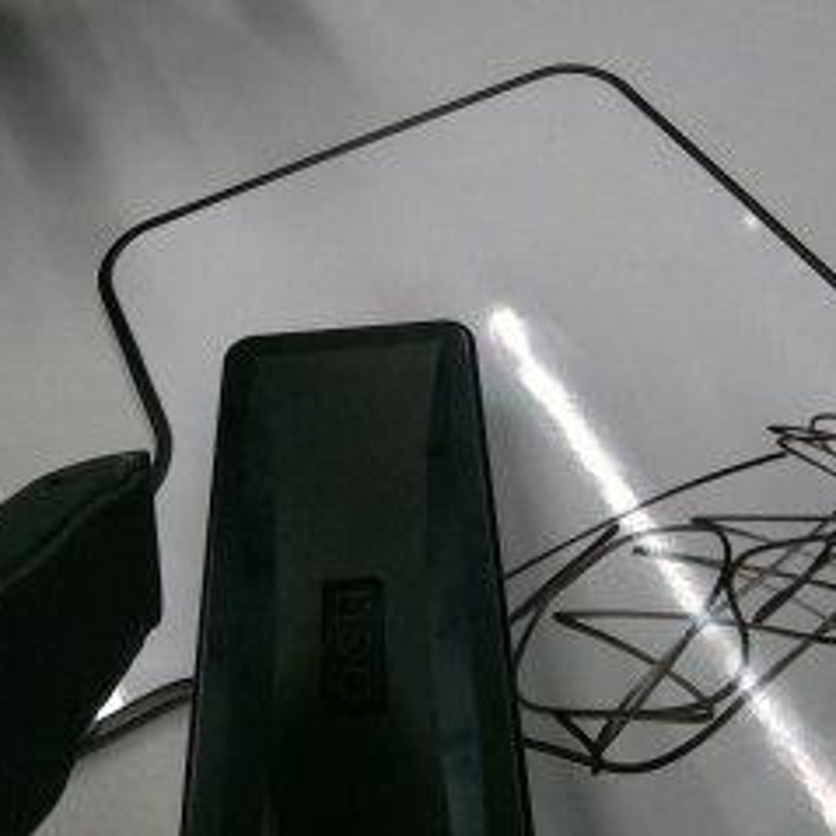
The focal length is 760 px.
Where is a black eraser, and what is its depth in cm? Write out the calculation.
Location: (355, 592)
Edge pixels: (204, 580), (498, 580)
Apparent size = 498 - 204 = 294 px
Physical size: about 4.8 cm
Distance = focal length * physical size / apparent size = 760 * 4.8 / 294 = 12.4 cm
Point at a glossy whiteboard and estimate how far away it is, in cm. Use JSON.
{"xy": [680, 246], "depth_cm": 19.5}
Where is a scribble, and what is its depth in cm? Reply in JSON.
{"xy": [711, 592], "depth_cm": 14.9}
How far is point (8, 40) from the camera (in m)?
0.263
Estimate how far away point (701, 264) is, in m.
0.192
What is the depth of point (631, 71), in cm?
23.8
